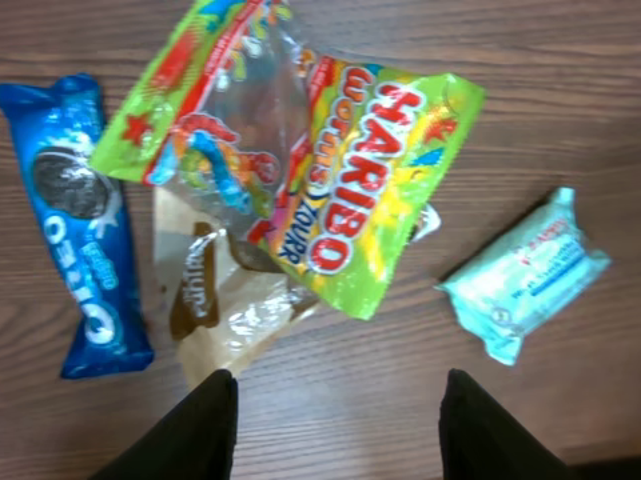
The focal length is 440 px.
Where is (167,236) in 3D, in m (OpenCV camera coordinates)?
(-0.090, -0.002, 0.257)

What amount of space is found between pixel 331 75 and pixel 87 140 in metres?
0.153

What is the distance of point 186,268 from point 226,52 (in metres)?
0.123

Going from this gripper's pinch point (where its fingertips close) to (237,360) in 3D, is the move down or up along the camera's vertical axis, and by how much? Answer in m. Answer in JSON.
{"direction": "down", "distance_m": 0.046}

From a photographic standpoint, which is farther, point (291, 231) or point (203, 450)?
point (291, 231)

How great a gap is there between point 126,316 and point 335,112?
7.56 inches

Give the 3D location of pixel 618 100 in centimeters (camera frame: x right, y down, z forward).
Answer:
(22.6, -10.6, 31.9)

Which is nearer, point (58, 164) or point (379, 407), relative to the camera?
point (58, 164)

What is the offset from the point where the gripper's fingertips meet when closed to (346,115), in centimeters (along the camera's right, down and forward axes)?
(1.2, -10.0, 13.3)

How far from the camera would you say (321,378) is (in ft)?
1.148

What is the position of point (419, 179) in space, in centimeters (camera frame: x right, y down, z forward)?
(5.5, -3.4, 24.0)

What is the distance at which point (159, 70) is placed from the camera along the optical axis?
0.230 metres

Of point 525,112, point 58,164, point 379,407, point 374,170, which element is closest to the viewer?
point 374,170

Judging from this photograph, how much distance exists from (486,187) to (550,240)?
0.060 meters

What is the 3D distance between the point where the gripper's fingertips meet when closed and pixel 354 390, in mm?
277

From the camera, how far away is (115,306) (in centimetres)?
28.5

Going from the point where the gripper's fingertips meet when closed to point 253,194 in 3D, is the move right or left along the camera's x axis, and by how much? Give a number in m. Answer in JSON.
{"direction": "left", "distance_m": 0.039}

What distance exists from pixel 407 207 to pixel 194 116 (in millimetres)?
127

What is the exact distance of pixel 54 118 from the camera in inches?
10.23

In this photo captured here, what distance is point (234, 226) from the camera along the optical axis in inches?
9.91

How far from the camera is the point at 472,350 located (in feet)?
1.176

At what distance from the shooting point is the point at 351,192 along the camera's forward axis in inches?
9.32

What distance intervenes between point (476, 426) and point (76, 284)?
0.274 meters

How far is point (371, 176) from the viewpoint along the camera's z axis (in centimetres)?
23.6

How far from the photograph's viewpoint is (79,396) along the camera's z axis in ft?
1.091

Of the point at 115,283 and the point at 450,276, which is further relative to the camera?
the point at 450,276

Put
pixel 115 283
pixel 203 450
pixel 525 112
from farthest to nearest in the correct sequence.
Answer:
pixel 525 112, pixel 115 283, pixel 203 450
